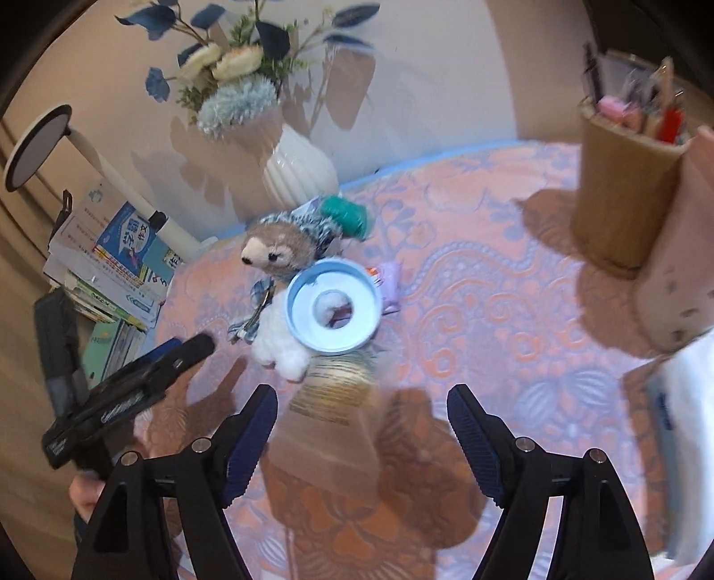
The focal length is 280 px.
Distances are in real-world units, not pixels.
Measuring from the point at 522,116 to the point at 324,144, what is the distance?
29.3 cm

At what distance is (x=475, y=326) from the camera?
184 millimetres

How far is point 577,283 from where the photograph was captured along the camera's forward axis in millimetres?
159

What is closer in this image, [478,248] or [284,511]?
[284,511]

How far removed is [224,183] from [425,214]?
0.36 m

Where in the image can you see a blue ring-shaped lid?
(334, 305)

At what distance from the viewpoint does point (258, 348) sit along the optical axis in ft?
0.71

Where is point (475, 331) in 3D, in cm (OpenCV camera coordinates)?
(8.1, 1.2, 18.2)

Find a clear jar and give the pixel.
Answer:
(332, 402)

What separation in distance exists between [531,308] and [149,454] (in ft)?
1.49

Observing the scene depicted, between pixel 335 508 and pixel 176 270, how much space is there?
0.48 metres

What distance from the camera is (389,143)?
1.106ft

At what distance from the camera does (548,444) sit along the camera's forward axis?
122 millimetres

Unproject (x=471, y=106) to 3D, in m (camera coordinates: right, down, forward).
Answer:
(0.150, -0.278, 0.267)

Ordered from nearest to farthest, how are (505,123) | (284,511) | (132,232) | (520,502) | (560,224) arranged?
(520,502), (284,511), (560,224), (505,123), (132,232)

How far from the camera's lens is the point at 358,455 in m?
0.17

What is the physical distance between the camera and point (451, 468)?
0.466ft

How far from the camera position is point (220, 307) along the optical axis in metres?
0.33

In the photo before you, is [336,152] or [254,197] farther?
[254,197]
